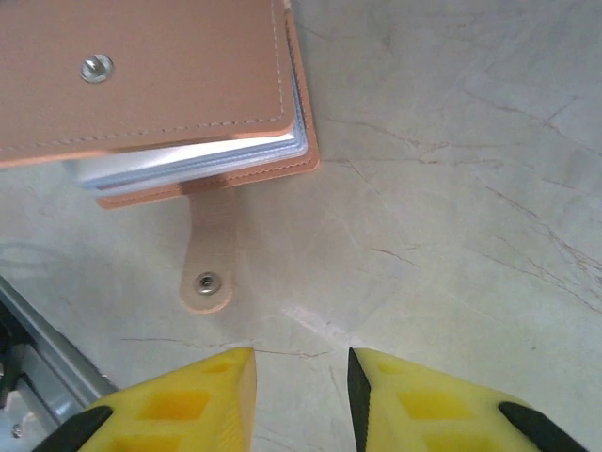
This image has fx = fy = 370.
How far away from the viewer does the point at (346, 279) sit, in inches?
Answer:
5.6
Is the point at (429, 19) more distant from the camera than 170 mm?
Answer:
No
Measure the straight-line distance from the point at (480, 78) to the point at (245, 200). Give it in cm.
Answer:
10.4
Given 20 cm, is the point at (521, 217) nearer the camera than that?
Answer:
Yes
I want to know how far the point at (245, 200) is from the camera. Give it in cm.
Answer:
17.1
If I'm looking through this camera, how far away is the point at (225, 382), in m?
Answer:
0.071
